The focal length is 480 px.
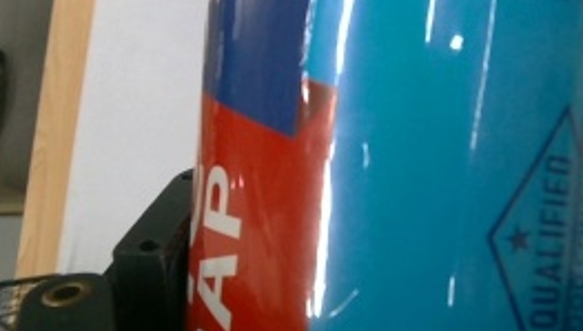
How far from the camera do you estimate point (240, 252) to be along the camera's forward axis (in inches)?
2.49

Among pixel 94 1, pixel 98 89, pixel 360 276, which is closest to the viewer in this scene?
pixel 360 276

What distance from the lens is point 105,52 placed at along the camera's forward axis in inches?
14.63

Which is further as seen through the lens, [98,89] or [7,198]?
[7,198]

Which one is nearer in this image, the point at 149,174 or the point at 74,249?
the point at 149,174

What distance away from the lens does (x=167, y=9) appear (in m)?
0.33

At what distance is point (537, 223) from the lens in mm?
54

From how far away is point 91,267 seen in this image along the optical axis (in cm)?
36.9

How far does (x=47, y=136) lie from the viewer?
1.451 feet

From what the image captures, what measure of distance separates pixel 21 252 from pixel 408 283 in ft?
1.58

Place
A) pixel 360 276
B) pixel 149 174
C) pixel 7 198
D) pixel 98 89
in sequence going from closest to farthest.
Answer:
pixel 360 276 → pixel 149 174 → pixel 98 89 → pixel 7 198

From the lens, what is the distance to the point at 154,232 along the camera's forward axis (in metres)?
0.08

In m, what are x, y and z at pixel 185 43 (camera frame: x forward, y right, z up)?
(0.323, -0.070, 0.080)

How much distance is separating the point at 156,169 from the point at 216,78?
27.9 cm

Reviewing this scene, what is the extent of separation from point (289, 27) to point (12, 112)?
1.71 m

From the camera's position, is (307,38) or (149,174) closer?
(307,38)

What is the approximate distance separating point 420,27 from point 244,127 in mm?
25

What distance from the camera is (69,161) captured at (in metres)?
0.42

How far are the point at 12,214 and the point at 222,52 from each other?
141.9 centimetres

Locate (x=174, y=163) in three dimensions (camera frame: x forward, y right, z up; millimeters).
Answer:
(324, -77, 1)

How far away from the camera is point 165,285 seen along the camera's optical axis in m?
0.07

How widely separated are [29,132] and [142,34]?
51.28 inches

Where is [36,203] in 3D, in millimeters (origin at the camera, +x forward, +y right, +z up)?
(446, -228, -34)
